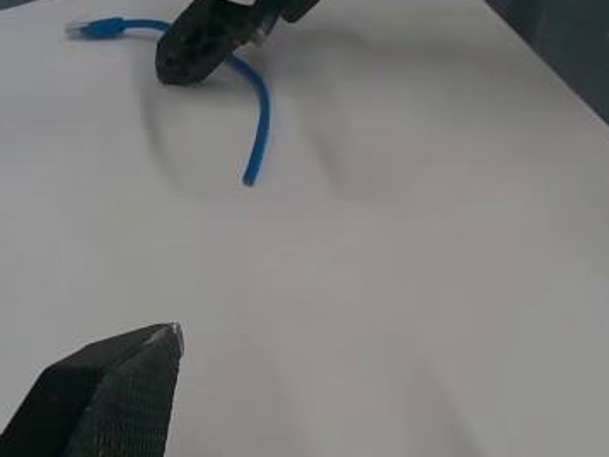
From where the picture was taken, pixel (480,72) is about 33.8 cm away.
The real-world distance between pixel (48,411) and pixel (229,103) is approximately 29.5 cm.
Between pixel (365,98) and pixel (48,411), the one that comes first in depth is pixel (48,411).
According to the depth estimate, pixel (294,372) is 22.7 cm from the camera.
